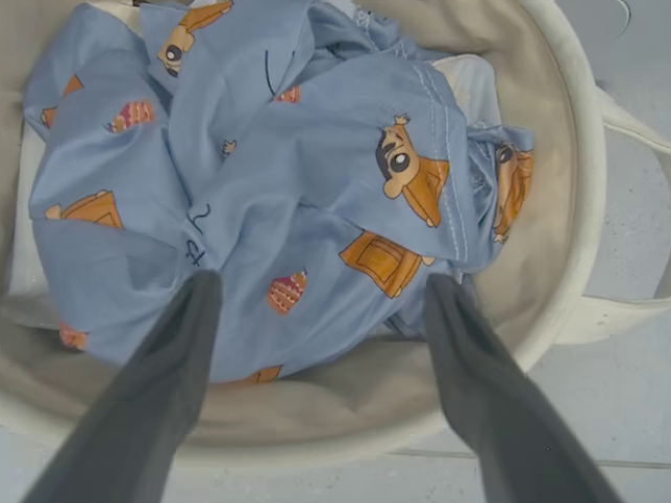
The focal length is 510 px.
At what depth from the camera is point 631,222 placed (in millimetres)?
426

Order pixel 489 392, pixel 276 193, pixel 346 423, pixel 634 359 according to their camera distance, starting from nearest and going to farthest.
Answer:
pixel 489 392, pixel 276 193, pixel 346 423, pixel 634 359

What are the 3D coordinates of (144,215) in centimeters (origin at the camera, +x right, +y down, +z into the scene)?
(-7.3, -1.3, 19.5)

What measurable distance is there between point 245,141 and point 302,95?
0.03m

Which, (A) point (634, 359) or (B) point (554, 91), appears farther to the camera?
(A) point (634, 359)

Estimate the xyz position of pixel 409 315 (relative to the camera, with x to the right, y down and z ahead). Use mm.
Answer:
(36, 31, 247)

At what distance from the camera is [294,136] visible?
0.18m

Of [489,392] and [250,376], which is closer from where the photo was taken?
[489,392]

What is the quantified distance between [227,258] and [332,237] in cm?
5.3

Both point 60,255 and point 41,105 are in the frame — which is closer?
point 60,255

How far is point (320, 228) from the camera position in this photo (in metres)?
0.21

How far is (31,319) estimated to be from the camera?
0.757 ft

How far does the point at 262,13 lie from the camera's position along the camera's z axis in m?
0.21

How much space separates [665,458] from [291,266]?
39.3 centimetres

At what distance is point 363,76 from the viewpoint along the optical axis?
0.696ft

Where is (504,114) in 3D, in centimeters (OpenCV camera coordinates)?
(8.2, -6.6, 24.5)

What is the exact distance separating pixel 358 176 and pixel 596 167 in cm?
9.9

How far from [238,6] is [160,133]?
0.209 ft

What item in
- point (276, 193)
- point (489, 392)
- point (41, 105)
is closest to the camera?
point (489, 392)

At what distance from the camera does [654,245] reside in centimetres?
42.8

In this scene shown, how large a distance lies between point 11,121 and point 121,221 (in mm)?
114

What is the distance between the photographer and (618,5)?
29.9 centimetres

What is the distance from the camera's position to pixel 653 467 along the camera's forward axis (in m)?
0.41
